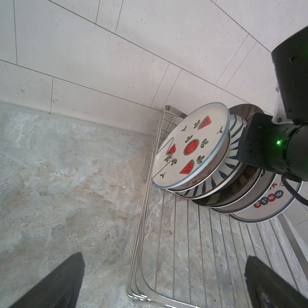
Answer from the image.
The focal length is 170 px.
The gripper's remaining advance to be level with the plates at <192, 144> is 279 millimeters.
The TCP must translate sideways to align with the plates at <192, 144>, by 63 millimeters right.
